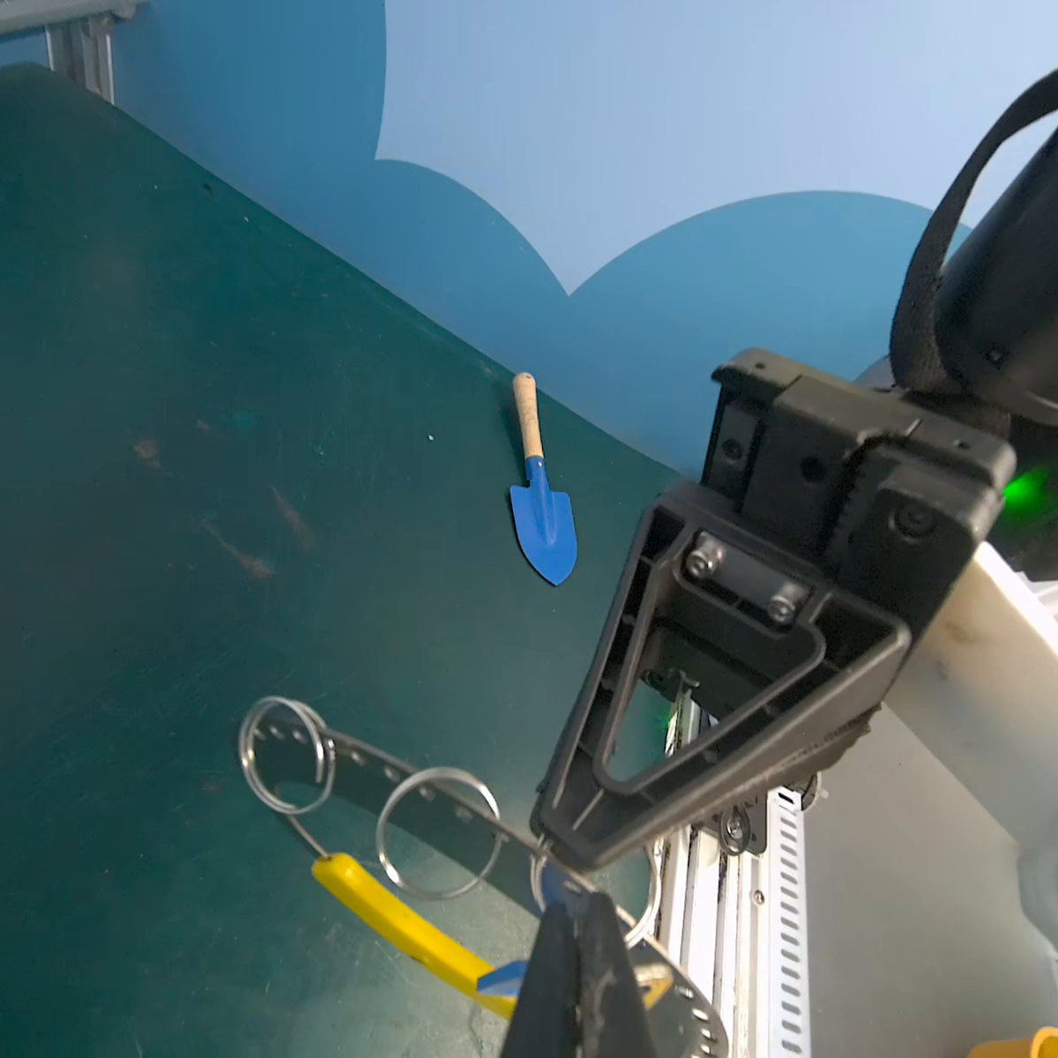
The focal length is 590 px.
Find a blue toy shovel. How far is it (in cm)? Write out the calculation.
Location: (542, 509)
Endpoints: (515, 377), (556, 584)
Apparent span = sqrt((556 - 515)^2 + (584 - 377)^2) = 211 px
Real span ≈ 20.8 cm
Depth = focal length * real span / apparent span = 590 * 20.8 / 211 = 58.2 cm
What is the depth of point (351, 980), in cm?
31.4
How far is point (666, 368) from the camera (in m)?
0.637
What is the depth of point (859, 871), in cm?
53.9
